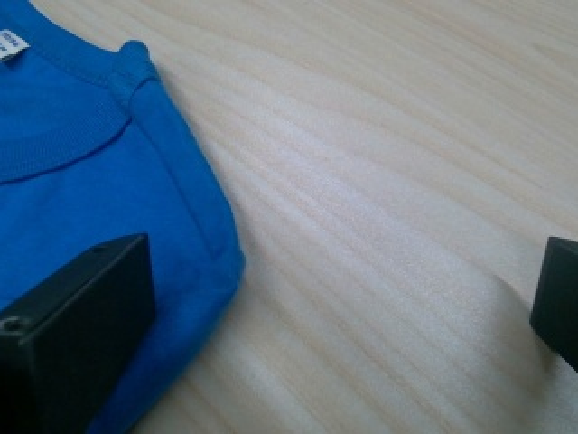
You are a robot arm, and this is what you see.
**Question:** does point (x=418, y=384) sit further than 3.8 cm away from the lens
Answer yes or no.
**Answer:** yes

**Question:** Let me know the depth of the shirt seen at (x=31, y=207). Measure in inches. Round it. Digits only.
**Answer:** 4

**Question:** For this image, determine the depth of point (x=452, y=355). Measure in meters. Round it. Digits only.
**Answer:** 0.09

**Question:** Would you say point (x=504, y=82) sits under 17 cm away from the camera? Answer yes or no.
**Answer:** yes

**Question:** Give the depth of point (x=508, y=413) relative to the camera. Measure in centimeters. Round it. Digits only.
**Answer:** 8

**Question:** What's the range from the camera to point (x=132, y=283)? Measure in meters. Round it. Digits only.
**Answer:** 0.08

